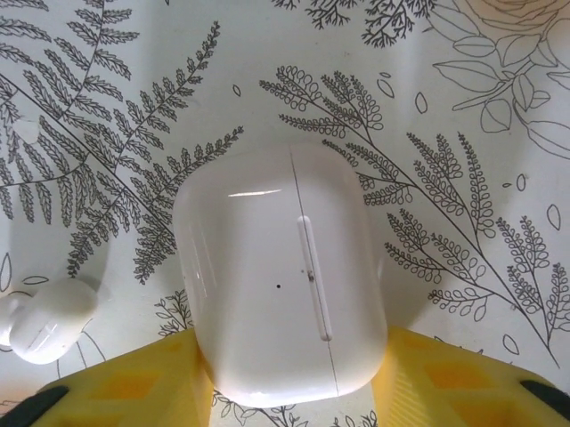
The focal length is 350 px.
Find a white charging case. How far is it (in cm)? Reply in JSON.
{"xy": [272, 231], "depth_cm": 7.9}
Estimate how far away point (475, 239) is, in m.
0.094
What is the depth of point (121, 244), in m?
0.093
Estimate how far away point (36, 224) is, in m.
0.093
